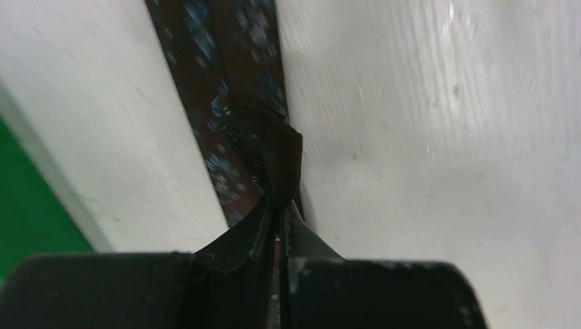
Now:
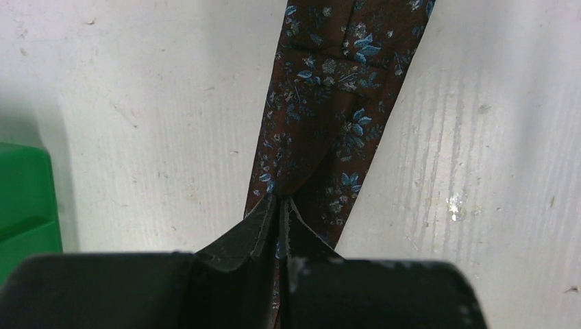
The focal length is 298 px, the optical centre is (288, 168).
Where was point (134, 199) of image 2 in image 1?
[82, 79]
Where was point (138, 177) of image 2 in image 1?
[70, 46]
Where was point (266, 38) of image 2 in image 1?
out of view
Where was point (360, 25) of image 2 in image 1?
out of view
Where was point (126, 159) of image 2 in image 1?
[46, 30]
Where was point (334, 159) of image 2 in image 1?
moved
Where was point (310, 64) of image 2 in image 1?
out of view
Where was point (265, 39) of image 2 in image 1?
out of view
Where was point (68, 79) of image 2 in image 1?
out of view
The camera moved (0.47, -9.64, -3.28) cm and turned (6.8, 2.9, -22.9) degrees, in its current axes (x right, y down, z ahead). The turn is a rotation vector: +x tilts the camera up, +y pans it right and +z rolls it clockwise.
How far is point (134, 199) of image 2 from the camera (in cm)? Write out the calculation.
Match in image 1: (82, 79)
Lens distortion: small
Without the rotation = (82, 79) rotated by (-6.8, -2.9, 22.9) degrees = (113, 39)
Shift in y = 39 - 199 = -160 px
Pixels from centre = 39 - 168 = -129 px
Depth = (focal length × move down - pixels from centre × move ahead) / shift = (298 × (-9.64) - (-129) × (-3.28)) / (-160) = (-2872.72 - 423.12) / (-160) = -3295.84 / (-160) = 20.6 cm
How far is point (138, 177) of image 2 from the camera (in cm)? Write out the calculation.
Match in image 1: (70, 46)
Lens distortion: small
Without the rotation = (70, 46) rotated by (-6.8, -2.9, 22.9) degrees = (117, 6)
Shift in y = 6 - 177 = -171 px
Pixels from centre = 6 - 168 = -162 px
Depth = (focal length × move down - pixels from centre × move ahead) / shift = (298 × (-9.64) - (-162) × (-3.28)) / (-171) = (-2872.72 - 531.36) / (-171) = -3404.08 / (-171) = 19.9 cm
